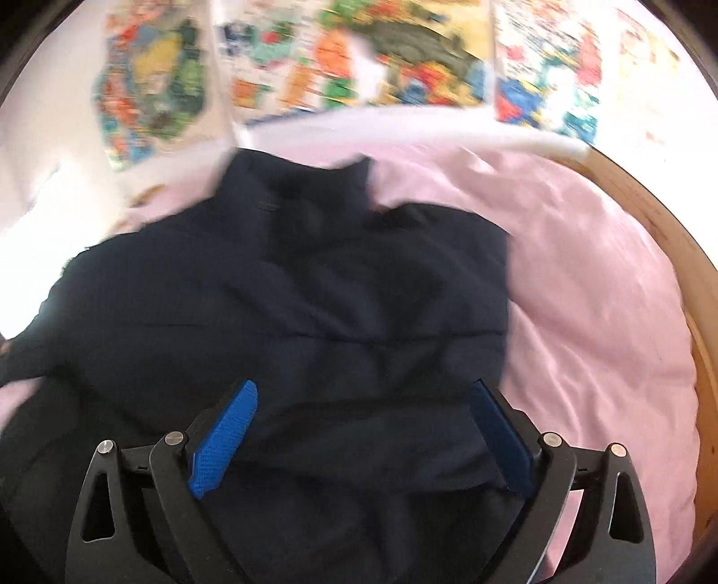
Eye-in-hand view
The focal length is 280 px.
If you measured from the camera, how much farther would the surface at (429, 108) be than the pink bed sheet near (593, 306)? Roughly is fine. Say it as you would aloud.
twenty-five centimetres
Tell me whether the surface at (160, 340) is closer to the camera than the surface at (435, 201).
yes
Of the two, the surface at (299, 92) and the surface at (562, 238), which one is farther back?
the surface at (299, 92)
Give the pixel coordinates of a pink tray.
not in view
